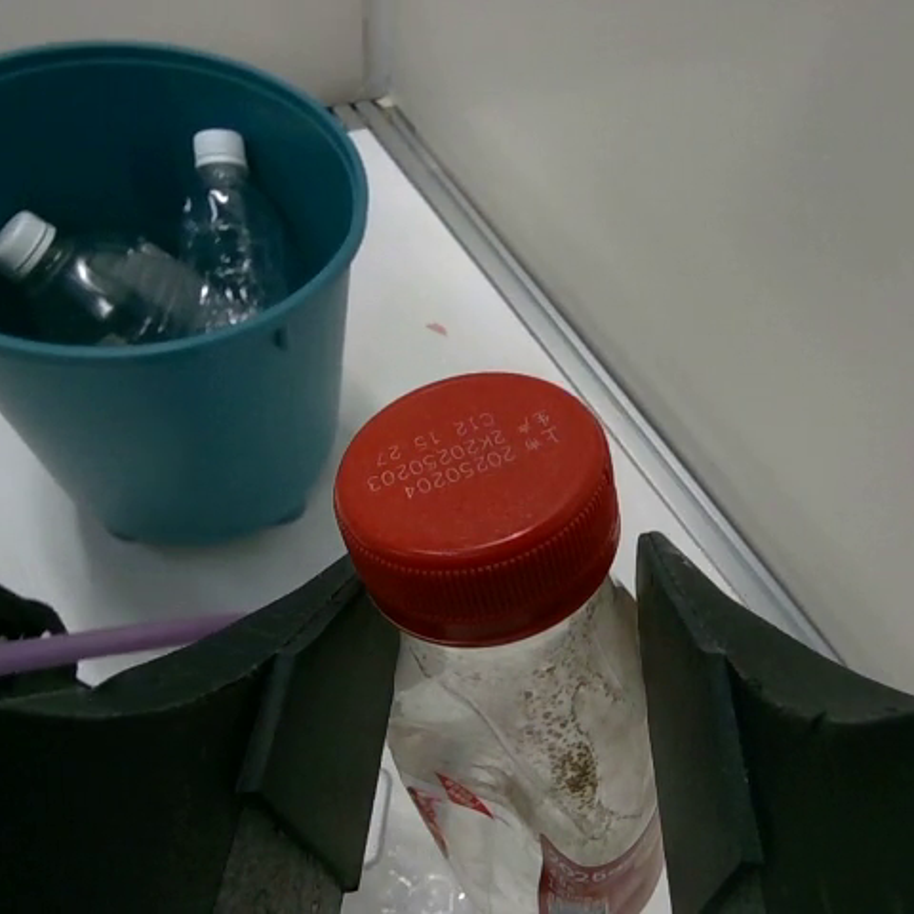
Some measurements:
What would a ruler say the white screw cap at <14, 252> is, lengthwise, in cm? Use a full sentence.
Taking its longest dimension, the white screw cap at <14, 252> measures about 3.9 cm.
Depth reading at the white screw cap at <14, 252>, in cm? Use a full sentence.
The white screw cap at <14, 252> sits 44.2 cm from the camera.
